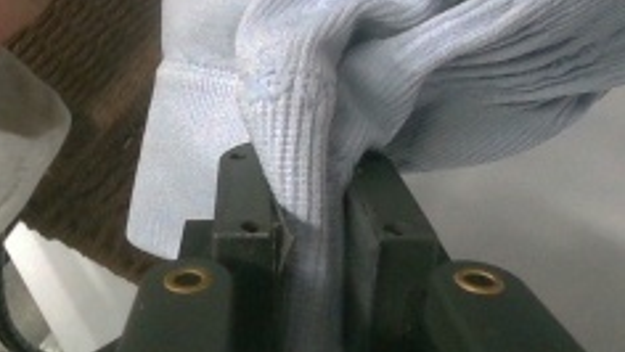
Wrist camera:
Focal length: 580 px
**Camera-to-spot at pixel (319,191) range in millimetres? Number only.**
89

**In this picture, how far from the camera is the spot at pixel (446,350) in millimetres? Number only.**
68

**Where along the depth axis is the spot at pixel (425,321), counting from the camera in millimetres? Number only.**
74

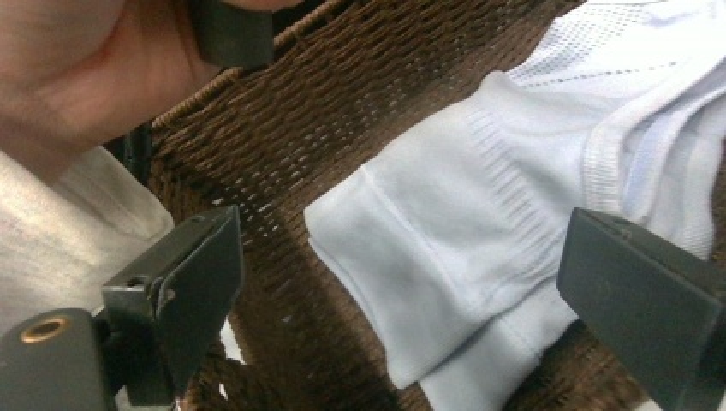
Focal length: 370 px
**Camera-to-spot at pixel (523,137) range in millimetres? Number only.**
187

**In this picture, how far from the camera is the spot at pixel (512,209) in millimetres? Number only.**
184

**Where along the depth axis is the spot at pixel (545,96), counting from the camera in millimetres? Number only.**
217

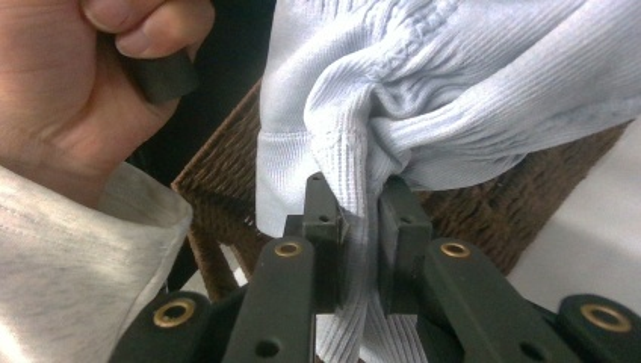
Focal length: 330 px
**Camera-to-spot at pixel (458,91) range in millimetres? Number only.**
93

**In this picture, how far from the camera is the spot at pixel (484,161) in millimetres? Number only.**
101

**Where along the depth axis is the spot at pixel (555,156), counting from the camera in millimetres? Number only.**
188

